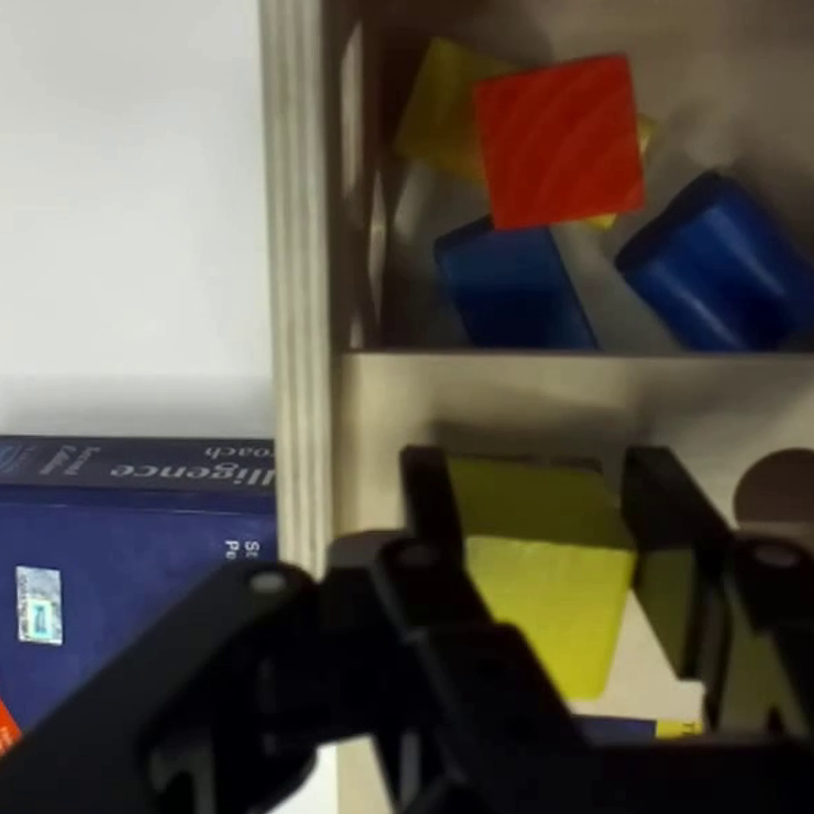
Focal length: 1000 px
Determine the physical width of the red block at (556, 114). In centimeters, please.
2.9 cm.
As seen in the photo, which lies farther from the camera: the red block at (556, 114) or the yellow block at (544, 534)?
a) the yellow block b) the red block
b
